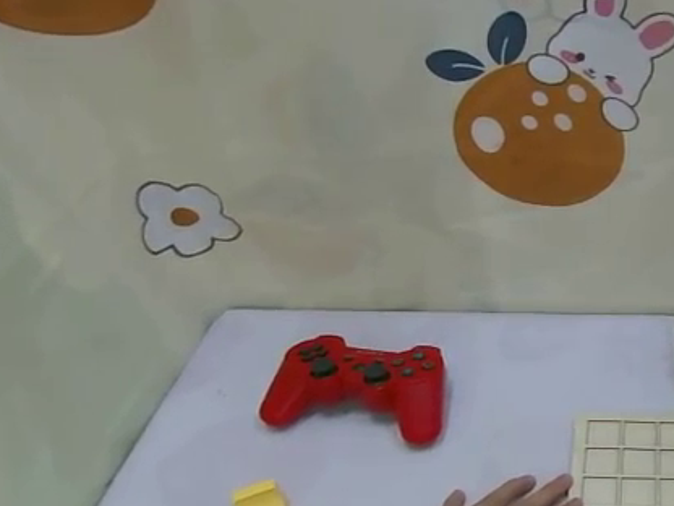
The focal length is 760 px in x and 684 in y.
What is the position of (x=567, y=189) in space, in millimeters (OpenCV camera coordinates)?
(174, -58, 578)

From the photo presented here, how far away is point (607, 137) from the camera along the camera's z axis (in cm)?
53.8

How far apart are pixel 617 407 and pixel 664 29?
1.072 feet

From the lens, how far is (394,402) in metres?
0.61

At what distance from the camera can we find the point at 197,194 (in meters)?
0.72

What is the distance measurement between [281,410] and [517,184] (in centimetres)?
28.0

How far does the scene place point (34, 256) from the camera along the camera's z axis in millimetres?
622

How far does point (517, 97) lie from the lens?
0.56 metres

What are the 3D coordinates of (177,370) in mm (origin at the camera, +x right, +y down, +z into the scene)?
(-134, 118, 755)

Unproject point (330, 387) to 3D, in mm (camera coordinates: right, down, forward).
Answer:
(-5, 120, 639)

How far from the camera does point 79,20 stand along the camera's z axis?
0.60 metres

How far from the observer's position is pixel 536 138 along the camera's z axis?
57.0 centimetres

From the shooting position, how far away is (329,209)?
69.2 cm

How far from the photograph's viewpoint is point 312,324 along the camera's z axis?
763mm

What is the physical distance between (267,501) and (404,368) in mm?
148
